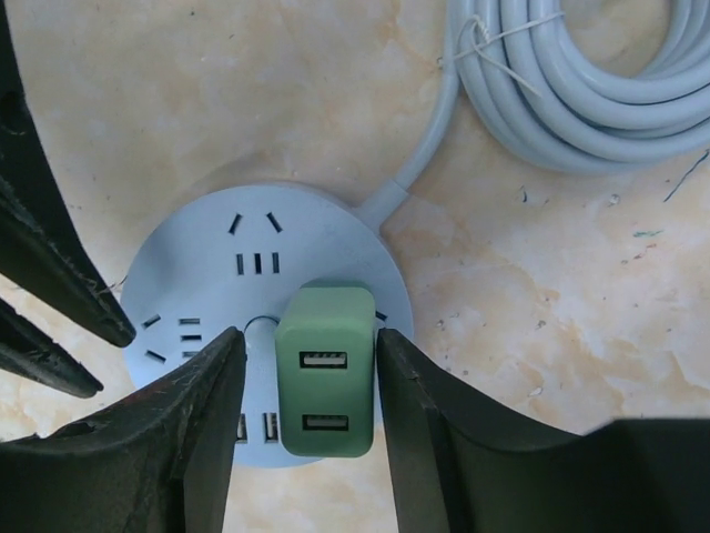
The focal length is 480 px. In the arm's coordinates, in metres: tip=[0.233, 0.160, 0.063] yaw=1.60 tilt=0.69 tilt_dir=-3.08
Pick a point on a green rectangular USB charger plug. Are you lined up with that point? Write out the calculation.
Green rectangular USB charger plug: at (327, 384)
Spot straight below the gripper: (313, 335)
Offset right in the picture: about 0.005 m
Offset up in the picture: about -0.006 m
Picture right, in the arm's axes = (cos(yaw), sin(yaw)) = (cos(1.60), sin(1.60)) = (-0.029, 1.000)
Picture up, in the arm's axes = (-sin(yaw), cos(yaw)) = (-1.000, -0.029)
Move = offset right * picture right + offset up * picture up = 0.005 * (-0.029, 1.000) + (-0.006) * (-1.000, -0.029) = (0.006, 0.005) m
Target = tip + move = (0.233, 0.160) + (0.006, 0.005) = (0.239, 0.165) m
Distance to move = sqrt(0.006^2 + 0.005^2) = 0.008 m
Lined up (within 0.02 m)? 0.008 < 0.02, so yes
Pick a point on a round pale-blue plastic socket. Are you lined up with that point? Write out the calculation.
Round pale-blue plastic socket: at (189, 255)
Spot straight below the gripper: (313, 335)
Offset right in the picture: about -0.044 m
Offset up in the picture: about 0.021 m
Picture right, in the arm's axes = (cos(yaw), sin(yaw)) = (cos(1.60), sin(1.60)) = (-0.029, 1.000)
Picture up, in the arm's axes = (-sin(yaw), cos(yaw)) = (-1.000, -0.029)
Move = offset right * picture right + offset up * picture up = -0.044 * (-0.029, 1.000) + 0.021 * (-1.000, -0.029) = (-0.020, -0.045) m
Target = tip + move = (0.233, 0.160) + (-0.020, -0.045) = (0.213, 0.115) m
Distance to move = sqrt((-0.020)^2 + (-0.045)^2) = 0.049 m
Lined up (within 0.02 m)? 0.049 >= 0.02, so no
